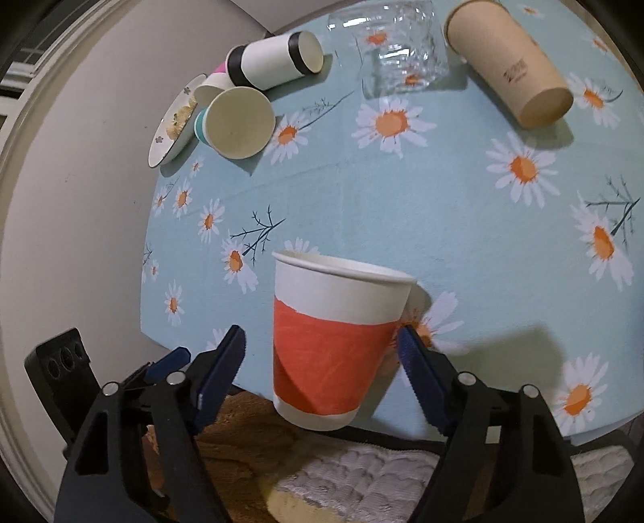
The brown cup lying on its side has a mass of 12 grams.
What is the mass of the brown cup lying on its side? 12 grams
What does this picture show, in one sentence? The picture shows a dark two-fingered gripper positioned near a cup on a table with a floral cloth, with other cups and containers farther back.
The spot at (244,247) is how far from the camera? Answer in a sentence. The spot at (244,247) sits about 22.7 centimetres away.
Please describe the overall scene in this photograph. A table covered with a light blue, daisy-patterned cloth is seen from above, with several cups, a transparent container and a small bowl on it. Two dark gripper fingers extend into the view from the bottom, on either side of a white cup with a wide orange-red band. A pale wall is visible on the left, and a quilted light-coloured fabric lies below the edge of the table.
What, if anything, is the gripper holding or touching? Nothing; its fingers are open.
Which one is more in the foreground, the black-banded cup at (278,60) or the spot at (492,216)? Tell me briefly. Going with the spot at (492,216).
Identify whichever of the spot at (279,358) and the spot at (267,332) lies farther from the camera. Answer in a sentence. The spot at (267,332), it's more distant.
